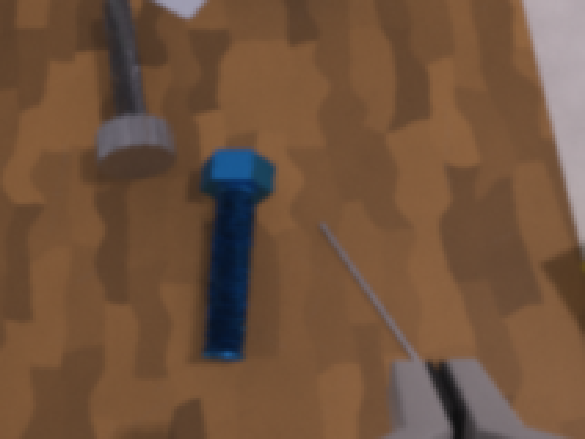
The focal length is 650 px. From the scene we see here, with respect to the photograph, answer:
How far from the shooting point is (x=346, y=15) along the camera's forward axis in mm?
358

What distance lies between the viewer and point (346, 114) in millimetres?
337

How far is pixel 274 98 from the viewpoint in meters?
0.343

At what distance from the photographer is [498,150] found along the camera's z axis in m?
0.325

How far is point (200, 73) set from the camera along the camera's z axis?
352mm

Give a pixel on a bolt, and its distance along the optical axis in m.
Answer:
(233,236), 0.295 m
